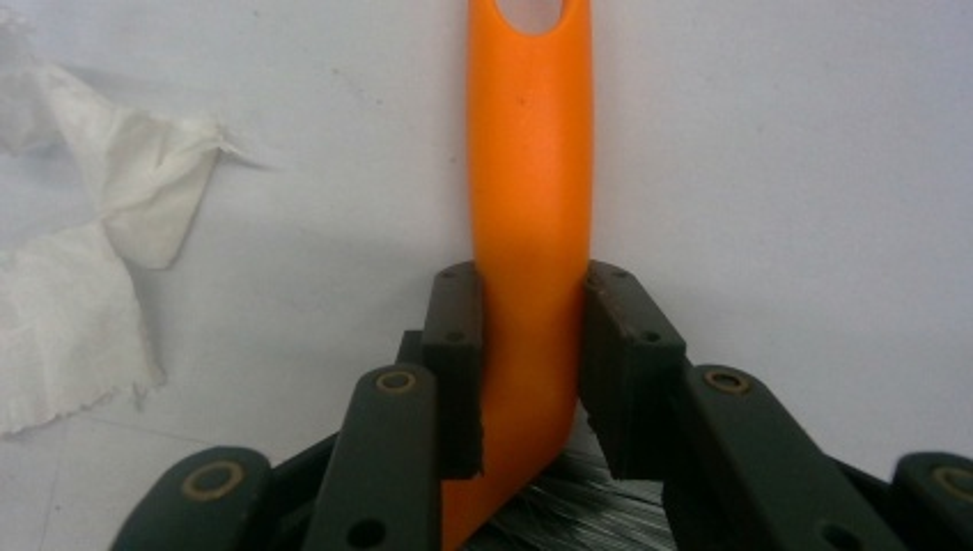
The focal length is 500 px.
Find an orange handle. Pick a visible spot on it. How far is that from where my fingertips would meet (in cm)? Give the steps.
Where the fingertips would meet: at (525, 304), depth ≈ 11.2 cm
Orange handle: at (528, 173), depth ≈ 8.3 cm
Ahead = object depth - fingertip depth = 8.3 - 11.2 = -2.9 cm
Right of the fingertips ≈ -0.2 cm
Down from the fingertips ≈ -2.3 cm
Total distance = √(ahead² + right² + down²) = √((-2.9)² + (-0.2)² + (-2.3)²) = 3.7 cm
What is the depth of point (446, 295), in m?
0.08
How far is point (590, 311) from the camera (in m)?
0.08
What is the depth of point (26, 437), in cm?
11.1
